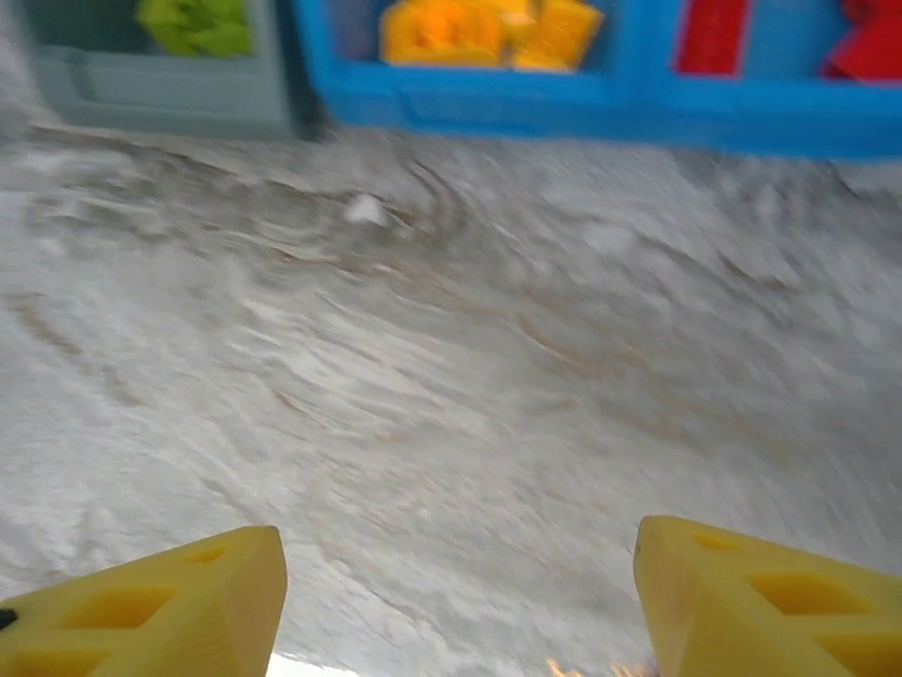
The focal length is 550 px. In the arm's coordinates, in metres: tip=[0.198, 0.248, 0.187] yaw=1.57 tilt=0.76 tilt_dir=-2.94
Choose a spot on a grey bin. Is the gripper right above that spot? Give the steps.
Grey bin: at (155, 69)
Spot straight below the gripper: (526, 523)
Offset right in the picture: about -0.173 m
Offset up in the picture: about 0.225 m
Picture right, in the arm's axes = (cos(yaw), sin(yaw)) = (cos(1.57), sin(1.57)) = (0.001, 1.000)
Picture up, in the arm's axes = (-sin(yaw), cos(yaw)) = (-1.000, 0.001)
Move = offset right * picture right + offset up * picture up = -0.173 * (0.001, 1.000) + 0.225 * (-1.000, 0.001) = (-0.225, -0.173) m
Target = tip + move = (0.198, 0.248) + (-0.225, -0.173) = (-0.027, 0.075) m
Length of the move = sqrt((-0.225)^2 + (-0.173)^2) = 0.284 m
Lined up (within 0.02 m)? 0.284 >= 0.02, so no
